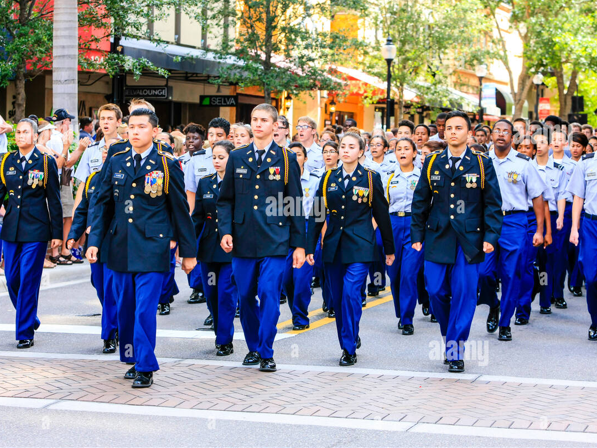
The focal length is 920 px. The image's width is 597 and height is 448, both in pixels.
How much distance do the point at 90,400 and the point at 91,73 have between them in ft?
62.5

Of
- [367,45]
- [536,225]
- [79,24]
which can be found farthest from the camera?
[367,45]

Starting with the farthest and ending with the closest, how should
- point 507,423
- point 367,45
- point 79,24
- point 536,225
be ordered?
point 367,45 > point 79,24 > point 536,225 > point 507,423

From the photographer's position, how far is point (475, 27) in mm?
31385

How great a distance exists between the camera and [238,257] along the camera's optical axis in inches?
303

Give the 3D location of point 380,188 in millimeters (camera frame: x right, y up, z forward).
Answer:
(757, 325, 8436)

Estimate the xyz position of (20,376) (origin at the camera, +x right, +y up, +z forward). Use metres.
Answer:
(-2.20, -1.21, 7.25)

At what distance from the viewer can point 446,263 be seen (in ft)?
26.1

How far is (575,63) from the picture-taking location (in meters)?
35.4

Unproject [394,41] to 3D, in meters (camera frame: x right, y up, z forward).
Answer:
(3.18, 6.06, 30.54)

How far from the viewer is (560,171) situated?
11.6m

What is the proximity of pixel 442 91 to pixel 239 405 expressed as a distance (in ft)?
86.8

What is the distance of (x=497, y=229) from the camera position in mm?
7885

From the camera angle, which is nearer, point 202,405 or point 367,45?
point 202,405

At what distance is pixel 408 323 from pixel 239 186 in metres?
2.86

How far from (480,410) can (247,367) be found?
2.18 metres

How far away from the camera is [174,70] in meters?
25.7

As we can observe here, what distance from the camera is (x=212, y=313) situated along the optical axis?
339 inches

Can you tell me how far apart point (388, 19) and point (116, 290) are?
25.0 metres

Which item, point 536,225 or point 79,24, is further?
point 79,24

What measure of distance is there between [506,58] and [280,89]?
18861 millimetres

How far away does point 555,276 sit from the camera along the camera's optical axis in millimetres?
11857

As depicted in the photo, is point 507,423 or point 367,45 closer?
point 507,423
